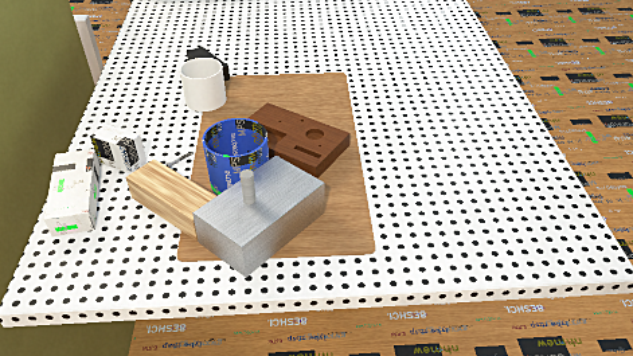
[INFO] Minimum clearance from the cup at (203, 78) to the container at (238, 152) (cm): 15.0 cm
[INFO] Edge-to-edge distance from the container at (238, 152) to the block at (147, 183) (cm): 2.7 cm
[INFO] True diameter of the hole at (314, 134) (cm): 2.9 cm
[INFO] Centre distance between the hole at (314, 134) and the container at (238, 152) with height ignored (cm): 13.5 cm
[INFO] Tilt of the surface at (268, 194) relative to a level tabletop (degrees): 0 degrees
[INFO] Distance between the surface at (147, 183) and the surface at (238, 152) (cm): 14.6 cm
